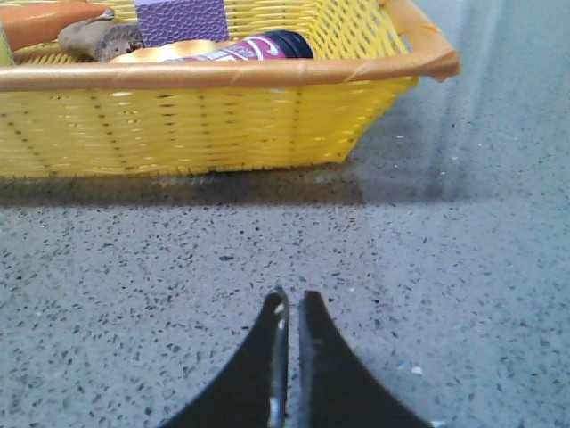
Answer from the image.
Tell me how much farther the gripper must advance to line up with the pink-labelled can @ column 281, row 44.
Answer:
15.0 cm.
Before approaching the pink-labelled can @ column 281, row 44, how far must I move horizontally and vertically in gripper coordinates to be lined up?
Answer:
Left: 0.2 cm, up: 6.9 cm.
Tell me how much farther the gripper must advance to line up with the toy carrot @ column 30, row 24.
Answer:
28.5 cm.
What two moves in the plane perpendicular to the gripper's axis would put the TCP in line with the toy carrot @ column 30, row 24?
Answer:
Left: 20.3 cm, up: 8.2 cm.
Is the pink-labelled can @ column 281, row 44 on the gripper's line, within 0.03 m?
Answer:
No.
